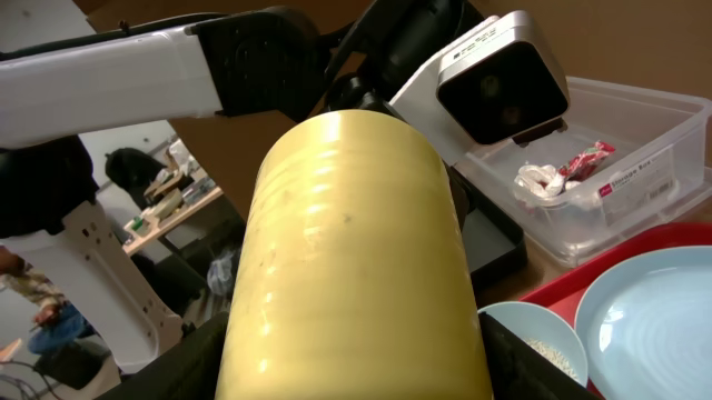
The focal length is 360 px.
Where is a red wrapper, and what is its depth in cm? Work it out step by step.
Pixel: (580, 168)
Edge pixels: (566, 178), (609, 145)
Size in pixels = sqrt((609 - 566)^2 + (178 - 145)^2) = 54 px
True size: about 7.2 cm
Distance = focal length * true size / size in pixels = 360 * 7.2 / 54 = 48.0 cm
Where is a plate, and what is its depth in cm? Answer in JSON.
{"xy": [643, 312], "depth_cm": 32.1}
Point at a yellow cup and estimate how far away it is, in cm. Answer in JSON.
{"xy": [352, 328], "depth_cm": 6.8}
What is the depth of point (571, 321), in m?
0.35
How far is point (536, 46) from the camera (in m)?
0.13
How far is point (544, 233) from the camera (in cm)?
41.3
